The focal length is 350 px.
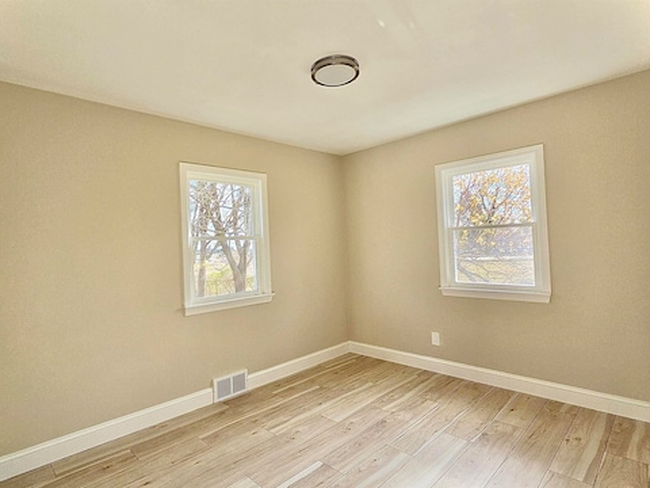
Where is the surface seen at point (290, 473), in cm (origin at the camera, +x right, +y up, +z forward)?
(-22, -142, 216)

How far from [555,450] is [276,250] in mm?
2795

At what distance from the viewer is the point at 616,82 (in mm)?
2705

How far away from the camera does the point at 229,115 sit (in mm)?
3023

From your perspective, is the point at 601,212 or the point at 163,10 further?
the point at 601,212

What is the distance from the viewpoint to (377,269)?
426 centimetres

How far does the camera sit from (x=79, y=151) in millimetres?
2461

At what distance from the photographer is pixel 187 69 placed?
2.22 metres

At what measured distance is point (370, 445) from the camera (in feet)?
8.10

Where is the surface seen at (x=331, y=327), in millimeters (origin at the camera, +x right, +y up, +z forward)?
(62, -1027, 4333)

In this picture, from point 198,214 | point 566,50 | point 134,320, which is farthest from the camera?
point 198,214

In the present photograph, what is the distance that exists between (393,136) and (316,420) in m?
2.91

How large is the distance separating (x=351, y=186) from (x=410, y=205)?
0.90 metres

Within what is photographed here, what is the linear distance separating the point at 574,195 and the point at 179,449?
3.57m

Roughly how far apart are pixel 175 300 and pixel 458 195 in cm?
286

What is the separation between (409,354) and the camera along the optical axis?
3969 mm

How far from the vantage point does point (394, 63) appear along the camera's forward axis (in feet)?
7.56

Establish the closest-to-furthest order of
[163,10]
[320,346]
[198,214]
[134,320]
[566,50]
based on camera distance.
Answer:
[163,10] → [566,50] → [134,320] → [198,214] → [320,346]

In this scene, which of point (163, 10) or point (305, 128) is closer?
point (163, 10)

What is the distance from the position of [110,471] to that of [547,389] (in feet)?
11.1

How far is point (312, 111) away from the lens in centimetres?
306

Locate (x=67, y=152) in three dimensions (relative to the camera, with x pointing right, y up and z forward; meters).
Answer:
(-1.84, 0.65, 2.41)

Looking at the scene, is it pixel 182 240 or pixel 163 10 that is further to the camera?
pixel 182 240
